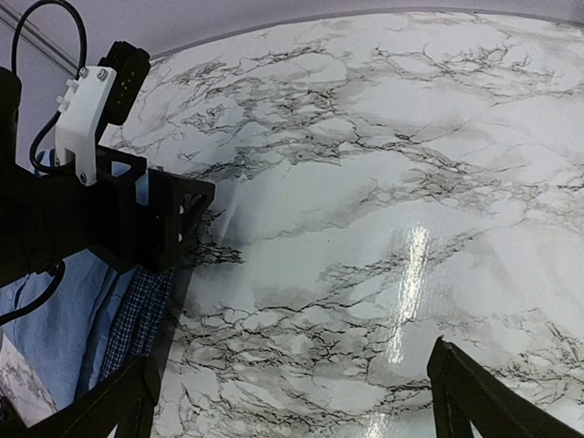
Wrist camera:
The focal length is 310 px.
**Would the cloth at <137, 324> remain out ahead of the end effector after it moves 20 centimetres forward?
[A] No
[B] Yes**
[A]

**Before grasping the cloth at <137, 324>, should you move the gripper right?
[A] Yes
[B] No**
[B]

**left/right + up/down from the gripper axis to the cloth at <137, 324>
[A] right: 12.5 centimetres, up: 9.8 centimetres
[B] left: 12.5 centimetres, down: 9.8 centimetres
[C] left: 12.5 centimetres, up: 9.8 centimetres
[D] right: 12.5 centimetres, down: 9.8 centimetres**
[B]

